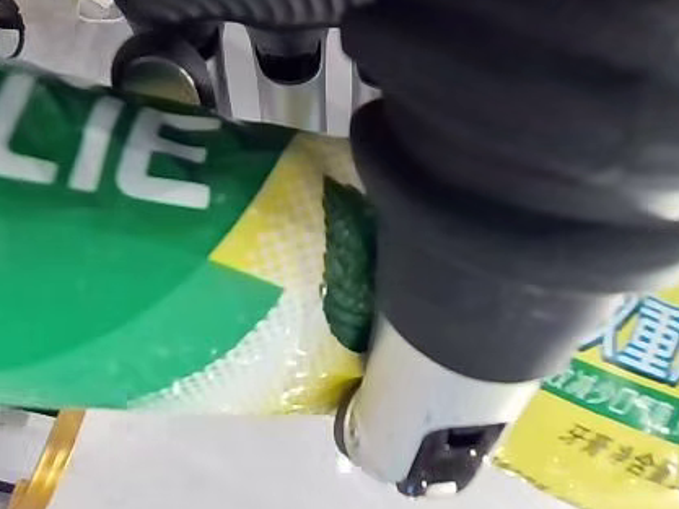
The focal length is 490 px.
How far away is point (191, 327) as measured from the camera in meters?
0.071

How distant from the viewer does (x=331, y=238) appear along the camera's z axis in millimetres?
77

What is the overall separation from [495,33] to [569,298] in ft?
0.108

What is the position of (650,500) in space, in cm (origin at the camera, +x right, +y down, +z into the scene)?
(5.9, 4.7, 9.5)

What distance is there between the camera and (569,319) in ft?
0.208

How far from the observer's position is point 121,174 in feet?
0.224

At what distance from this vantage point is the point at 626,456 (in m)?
0.096

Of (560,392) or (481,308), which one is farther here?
(560,392)

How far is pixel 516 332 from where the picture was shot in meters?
0.064

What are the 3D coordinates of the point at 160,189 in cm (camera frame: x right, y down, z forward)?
(-2.5, -0.9, 7.0)

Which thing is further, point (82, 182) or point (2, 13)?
point (2, 13)

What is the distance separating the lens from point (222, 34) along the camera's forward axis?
0.359 feet

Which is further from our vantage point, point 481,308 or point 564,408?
point 564,408

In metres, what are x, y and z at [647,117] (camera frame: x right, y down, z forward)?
(0.032, -0.014, 0.049)

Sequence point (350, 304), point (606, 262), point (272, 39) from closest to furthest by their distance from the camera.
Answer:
1. point (606, 262)
2. point (350, 304)
3. point (272, 39)

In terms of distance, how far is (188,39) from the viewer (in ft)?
0.336

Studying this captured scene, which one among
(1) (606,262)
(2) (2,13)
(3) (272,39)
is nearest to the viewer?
(1) (606,262)

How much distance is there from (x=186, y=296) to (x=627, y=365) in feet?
0.281

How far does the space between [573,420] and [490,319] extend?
0.162 feet

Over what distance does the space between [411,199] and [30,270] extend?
0.163 ft

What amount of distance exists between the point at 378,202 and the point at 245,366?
0.032m

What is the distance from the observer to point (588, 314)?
0.210ft
